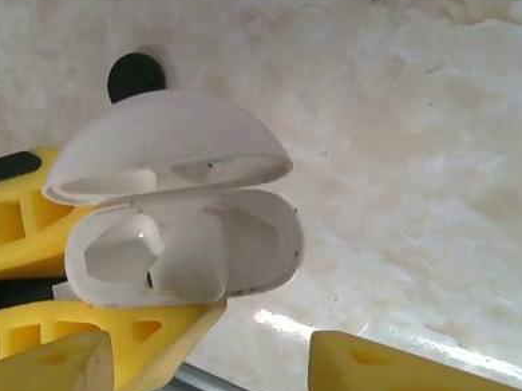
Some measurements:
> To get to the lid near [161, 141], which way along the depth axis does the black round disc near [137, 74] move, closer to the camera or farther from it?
Closer.
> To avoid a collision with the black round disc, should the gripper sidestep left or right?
Right.
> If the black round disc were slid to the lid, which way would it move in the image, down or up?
Down.
